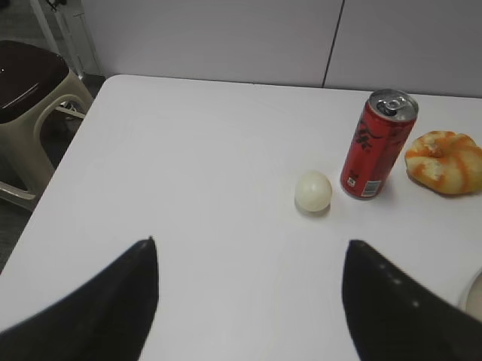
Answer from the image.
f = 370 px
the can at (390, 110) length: 0.143 metres.
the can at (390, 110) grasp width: 0.055 metres.
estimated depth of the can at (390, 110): 0.399 metres.
